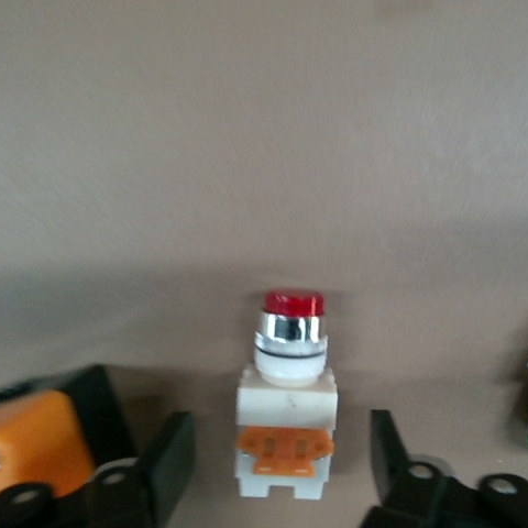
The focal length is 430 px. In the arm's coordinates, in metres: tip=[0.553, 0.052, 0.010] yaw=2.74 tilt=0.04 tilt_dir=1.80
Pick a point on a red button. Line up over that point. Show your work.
Red button: pixel (289, 303)
Where the gripper would land: (282, 430)
Offset right in the picture ~ 0.004 m
Offset up in the picture ~ 0.049 m
Picture right, in the arm's axes = (cos(yaw), sin(yaw)) = (cos(2.74), sin(2.74)) = (-0.920, 0.391)
Picture up, in the arm's axes = (-sin(yaw), cos(yaw)) = (-0.391, -0.920)
Move = offset right * picture right + offset up * picture up = 0.004 * (-0.920, 0.391) + 0.049 * (-0.391, -0.920) = (-0.023, -0.044) m
New position = tip + move = (0.553, 0.052) + (-0.023, -0.044) = (0.530, 0.008) m
Length of the move = sqrt((-0.023)**2 + (-0.044)**2) = 0.050 m
Lined up to begin with (within 0.02 m)? 0.050 >= 0.02, so no
